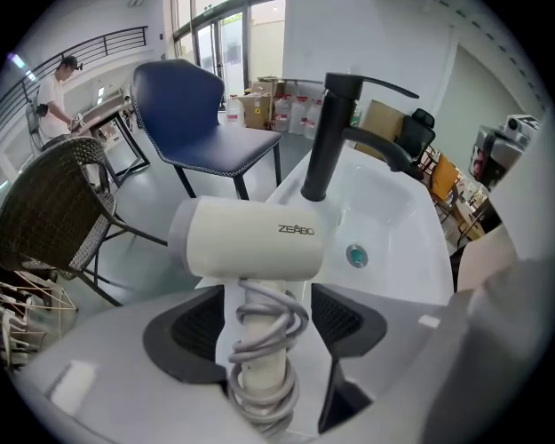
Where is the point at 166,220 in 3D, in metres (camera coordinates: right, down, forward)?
(-0.791, -0.009, 0.789)

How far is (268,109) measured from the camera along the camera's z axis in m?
1.659

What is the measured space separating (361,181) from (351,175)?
3.3 centimetres

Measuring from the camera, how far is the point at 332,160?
166 millimetres

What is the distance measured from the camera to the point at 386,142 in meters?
0.113

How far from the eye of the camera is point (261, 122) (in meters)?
1.688

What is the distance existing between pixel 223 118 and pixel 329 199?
259.1 centimetres

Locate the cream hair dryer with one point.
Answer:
(253,241)

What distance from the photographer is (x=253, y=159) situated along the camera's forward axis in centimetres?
40.1

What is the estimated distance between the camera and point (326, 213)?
0.225 metres

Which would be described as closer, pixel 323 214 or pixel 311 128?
pixel 323 214

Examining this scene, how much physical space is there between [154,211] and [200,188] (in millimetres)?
421

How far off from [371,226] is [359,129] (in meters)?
0.232

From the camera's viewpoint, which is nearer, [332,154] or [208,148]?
[332,154]

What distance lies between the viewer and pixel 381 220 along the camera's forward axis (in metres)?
0.286

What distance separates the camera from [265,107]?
1.591 meters

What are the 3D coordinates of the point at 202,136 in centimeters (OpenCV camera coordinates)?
(-34.6, -40.3, 51.2)

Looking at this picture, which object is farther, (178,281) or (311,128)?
(311,128)
